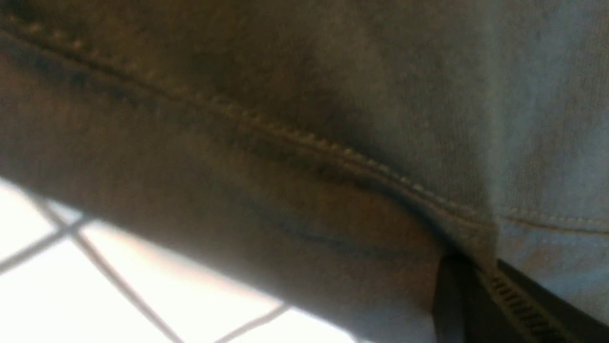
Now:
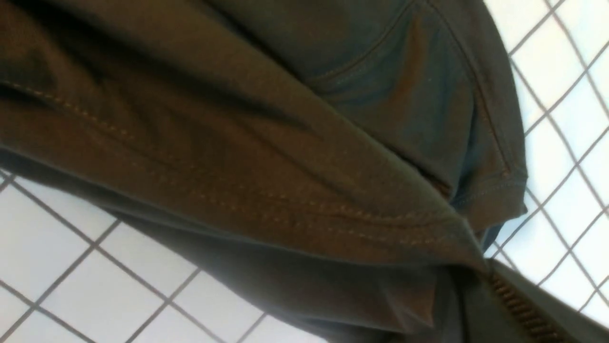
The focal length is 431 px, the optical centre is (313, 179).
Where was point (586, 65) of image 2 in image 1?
out of view
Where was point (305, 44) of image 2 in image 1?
out of view
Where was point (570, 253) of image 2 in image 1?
out of view
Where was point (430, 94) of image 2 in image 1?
out of view
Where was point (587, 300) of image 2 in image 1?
out of view
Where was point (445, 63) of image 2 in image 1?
out of view
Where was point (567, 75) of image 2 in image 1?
out of view
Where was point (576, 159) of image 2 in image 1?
out of view
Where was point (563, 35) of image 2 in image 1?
out of view
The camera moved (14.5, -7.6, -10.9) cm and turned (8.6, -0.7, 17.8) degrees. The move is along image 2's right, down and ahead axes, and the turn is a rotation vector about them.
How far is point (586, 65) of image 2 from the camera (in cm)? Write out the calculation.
Match in image 1: out of view, so can't triangulate
Depth by eye ≈ 28.8 cm
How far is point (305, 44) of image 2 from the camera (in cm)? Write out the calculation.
Match in image 1: out of view, so can't triangulate
Depth by eye ≈ 22.0 cm
